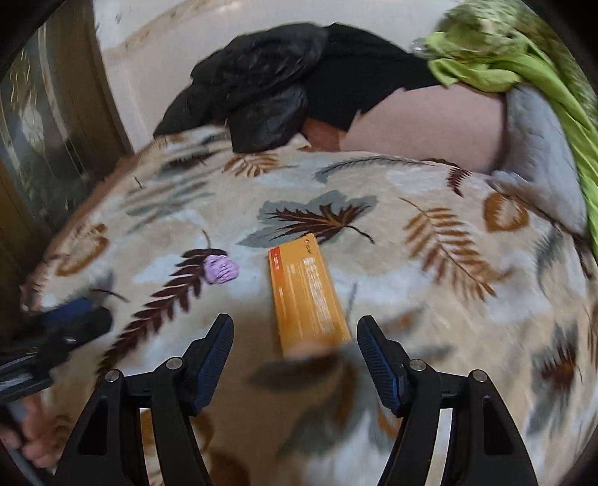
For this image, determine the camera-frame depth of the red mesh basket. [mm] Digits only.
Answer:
Not in this picture.
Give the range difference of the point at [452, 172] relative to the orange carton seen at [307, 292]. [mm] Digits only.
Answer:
163
